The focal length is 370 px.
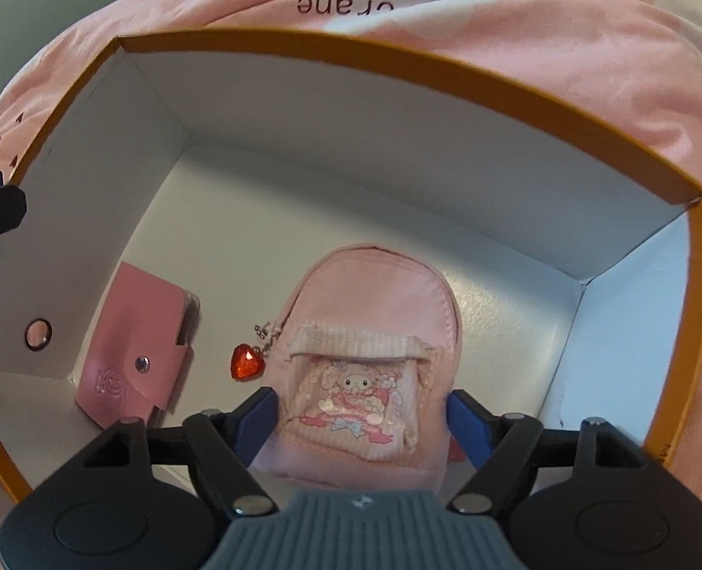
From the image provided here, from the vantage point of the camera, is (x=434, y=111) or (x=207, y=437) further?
(x=434, y=111)

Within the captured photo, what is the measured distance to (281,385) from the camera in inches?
5.37

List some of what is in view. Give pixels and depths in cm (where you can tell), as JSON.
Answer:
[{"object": "red heart charm", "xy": [244, 362], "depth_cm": 19.7}, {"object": "small pink backpack-shaped pouch", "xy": [370, 332]}, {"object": "orange-rimmed box", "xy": [470, 80], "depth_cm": 10.6}, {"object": "pink snap-flap card wallet", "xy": [131, 352], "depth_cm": 19.4}]

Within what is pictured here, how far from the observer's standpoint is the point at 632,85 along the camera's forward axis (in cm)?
17.0

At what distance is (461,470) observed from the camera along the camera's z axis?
6.01 inches

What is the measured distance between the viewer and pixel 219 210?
0.233 m

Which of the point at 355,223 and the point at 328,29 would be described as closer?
the point at 355,223

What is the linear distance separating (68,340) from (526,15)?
399 mm

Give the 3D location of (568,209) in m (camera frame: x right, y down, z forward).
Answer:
(0.091, -0.033, 0.137)

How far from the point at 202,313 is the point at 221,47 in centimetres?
14.9

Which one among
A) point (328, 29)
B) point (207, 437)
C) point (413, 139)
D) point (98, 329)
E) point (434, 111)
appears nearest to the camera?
point (207, 437)

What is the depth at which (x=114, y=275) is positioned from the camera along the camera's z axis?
8.44 inches

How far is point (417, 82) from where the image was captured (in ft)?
0.387

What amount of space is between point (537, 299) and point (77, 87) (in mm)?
287

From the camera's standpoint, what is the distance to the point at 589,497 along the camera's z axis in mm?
49

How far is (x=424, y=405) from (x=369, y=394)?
0.021 meters

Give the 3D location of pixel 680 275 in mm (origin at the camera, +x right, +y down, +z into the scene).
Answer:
(106, -5, 86)

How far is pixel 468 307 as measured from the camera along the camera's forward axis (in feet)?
0.623
